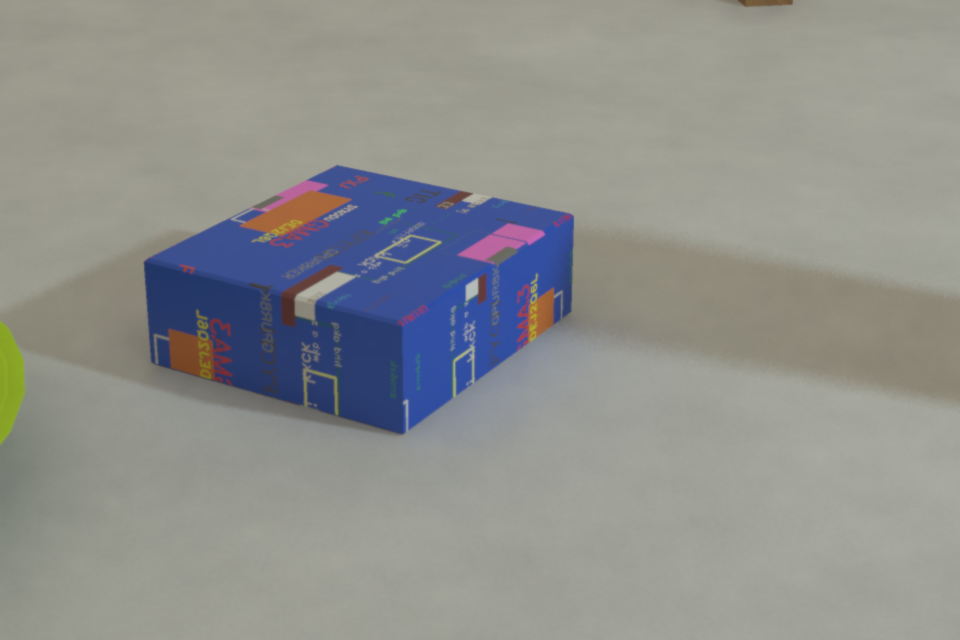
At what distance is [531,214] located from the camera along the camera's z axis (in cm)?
45.1

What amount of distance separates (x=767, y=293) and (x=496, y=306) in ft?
0.282

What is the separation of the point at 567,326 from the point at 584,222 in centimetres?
7.3

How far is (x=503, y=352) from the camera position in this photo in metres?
0.435

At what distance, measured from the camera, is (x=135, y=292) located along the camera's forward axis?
18.70 inches

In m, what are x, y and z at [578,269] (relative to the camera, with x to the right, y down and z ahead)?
(0.026, -0.013, 0.491)

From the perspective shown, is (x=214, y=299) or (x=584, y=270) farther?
(x=584, y=270)

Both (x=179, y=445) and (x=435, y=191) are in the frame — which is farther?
(x=435, y=191)

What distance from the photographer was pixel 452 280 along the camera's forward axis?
41.3cm

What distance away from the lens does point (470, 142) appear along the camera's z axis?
23.12 inches

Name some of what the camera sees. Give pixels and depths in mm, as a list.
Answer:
- box (361, 294): 405 mm

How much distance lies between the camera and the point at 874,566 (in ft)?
1.163

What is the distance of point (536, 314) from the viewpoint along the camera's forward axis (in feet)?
1.464

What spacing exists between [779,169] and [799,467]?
19.2cm

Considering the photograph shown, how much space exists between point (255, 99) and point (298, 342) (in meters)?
0.237

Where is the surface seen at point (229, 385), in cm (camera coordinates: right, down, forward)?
(-5.8, 1.5, 42.5)

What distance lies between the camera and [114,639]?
33.0 cm

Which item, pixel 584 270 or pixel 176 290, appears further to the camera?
pixel 584 270
